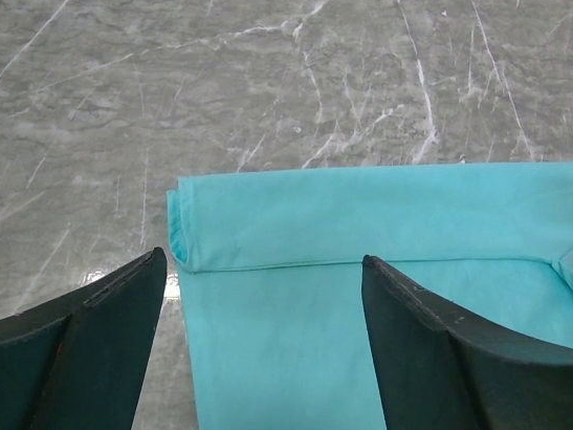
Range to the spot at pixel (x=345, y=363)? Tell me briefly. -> Maybe 34.4 cm.
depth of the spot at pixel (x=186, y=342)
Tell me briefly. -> Estimated at 32.7 cm.
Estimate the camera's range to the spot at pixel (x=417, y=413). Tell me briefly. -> It's roughly 9.2 cm from the lens.
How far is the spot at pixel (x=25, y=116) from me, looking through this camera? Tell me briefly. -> Depth: 35.4 cm.
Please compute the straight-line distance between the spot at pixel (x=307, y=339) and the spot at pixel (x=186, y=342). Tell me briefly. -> It comes to 9.9 cm.
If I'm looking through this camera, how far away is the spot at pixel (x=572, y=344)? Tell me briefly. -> The depth is 39.2 cm.
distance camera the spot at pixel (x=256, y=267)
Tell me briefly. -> Roughly 35.0 cm from the viewpoint.
